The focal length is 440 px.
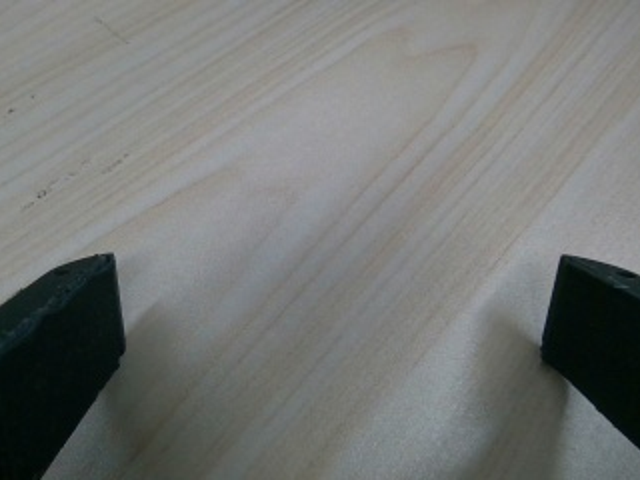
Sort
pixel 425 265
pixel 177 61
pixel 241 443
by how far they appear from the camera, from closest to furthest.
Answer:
1. pixel 241 443
2. pixel 425 265
3. pixel 177 61

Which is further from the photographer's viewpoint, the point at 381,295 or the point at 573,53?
the point at 573,53

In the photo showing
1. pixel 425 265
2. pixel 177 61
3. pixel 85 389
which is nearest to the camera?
pixel 85 389

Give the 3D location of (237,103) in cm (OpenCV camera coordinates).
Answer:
(-2.6, -4.3, 13.4)

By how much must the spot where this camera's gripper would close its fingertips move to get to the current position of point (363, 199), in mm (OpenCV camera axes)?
(9, -19, 8)

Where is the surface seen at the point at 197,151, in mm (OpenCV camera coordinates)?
(-36, -26, 125)

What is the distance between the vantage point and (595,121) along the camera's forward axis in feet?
0.454

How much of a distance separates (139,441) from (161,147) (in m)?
0.079

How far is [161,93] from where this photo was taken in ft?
0.440

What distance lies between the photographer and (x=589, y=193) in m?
0.127

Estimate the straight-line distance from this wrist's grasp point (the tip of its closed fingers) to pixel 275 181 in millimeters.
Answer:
30

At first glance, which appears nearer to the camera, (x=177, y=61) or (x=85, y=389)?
(x=85, y=389)

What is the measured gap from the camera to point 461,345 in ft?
0.349

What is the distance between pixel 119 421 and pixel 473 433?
0.259ft

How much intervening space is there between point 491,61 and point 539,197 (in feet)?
0.171

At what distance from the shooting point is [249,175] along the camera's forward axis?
123mm

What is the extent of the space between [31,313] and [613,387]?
0.305ft

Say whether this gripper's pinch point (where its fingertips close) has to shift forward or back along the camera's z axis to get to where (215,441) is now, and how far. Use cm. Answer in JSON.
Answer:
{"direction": "back", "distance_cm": 2.1}

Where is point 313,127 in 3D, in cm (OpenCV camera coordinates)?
(-0.2, -3.4, 13.1)

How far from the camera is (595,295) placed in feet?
0.254

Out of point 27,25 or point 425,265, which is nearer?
point 425,265

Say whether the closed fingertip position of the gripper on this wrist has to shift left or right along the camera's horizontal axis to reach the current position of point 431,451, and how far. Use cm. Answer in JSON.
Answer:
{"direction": "right", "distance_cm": 2.1}

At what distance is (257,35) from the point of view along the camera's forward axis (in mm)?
147

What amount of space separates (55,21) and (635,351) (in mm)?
186

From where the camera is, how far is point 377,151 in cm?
12.9

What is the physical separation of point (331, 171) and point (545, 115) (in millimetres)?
70

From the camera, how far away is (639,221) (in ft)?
0.408
